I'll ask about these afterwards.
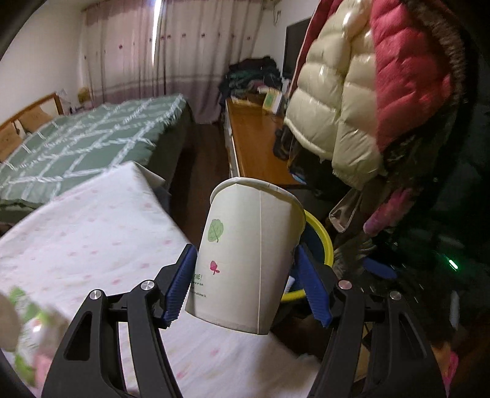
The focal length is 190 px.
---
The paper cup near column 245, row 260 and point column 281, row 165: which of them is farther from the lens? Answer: point column 281, row 165
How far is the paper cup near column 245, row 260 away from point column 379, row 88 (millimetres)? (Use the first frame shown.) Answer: 353
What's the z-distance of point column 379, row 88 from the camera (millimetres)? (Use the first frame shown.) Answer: 219
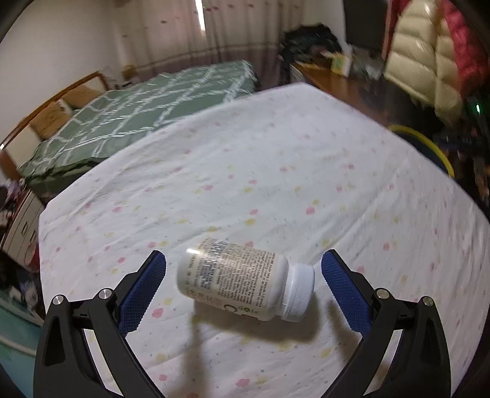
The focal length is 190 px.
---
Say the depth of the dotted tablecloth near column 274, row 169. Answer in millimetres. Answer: 221
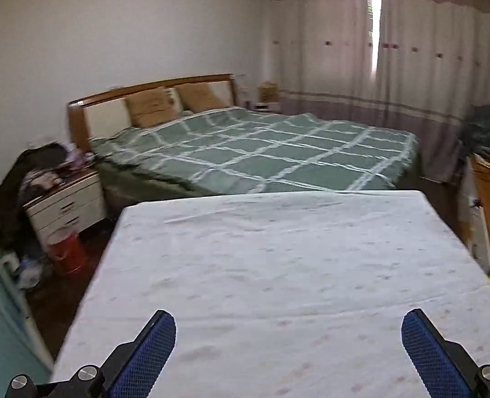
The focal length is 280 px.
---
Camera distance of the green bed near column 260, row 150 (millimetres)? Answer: 1605
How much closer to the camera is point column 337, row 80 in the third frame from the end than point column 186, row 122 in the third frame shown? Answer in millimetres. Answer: 2012
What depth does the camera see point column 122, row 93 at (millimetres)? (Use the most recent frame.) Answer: 2219
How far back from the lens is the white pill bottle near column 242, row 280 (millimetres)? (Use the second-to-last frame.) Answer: 96
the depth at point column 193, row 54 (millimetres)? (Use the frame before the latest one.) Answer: 2284
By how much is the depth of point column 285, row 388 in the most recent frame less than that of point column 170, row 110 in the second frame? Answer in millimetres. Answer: 681
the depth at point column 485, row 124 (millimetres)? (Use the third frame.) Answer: 1645
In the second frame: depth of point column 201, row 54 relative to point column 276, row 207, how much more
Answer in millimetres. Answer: 2104
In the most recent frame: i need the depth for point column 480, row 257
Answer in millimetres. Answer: 760
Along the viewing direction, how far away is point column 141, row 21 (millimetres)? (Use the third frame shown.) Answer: 2161
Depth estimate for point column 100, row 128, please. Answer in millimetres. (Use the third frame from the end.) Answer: 1095
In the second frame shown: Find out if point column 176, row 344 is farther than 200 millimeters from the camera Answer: no
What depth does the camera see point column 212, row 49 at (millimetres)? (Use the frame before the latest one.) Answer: 2247
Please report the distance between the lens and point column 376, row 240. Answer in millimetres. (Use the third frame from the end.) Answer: 374
